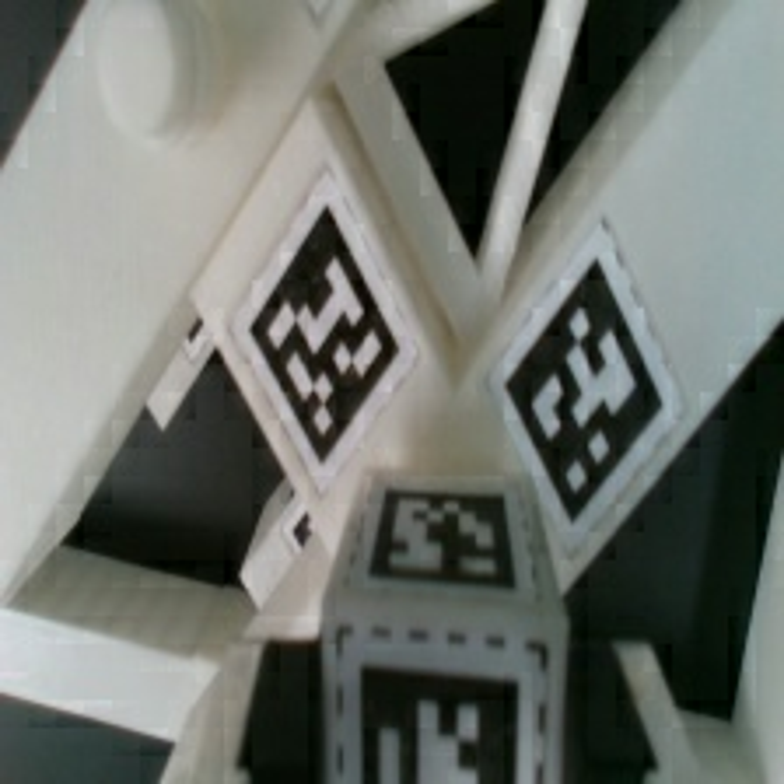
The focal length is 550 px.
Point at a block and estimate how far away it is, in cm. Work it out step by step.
Pixel: (446, 631)
Opposite edges: (323, 630), (565, 630)
Apparent size = 565 - 323 = 242 px
Real size ≈ 2.9 cm
Depth = focal length · real size / apparent size = 550 · 2.9 / 242 = 6.6 cm
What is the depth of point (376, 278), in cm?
10.1
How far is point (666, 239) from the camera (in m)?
0.10
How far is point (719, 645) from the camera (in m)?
0.21
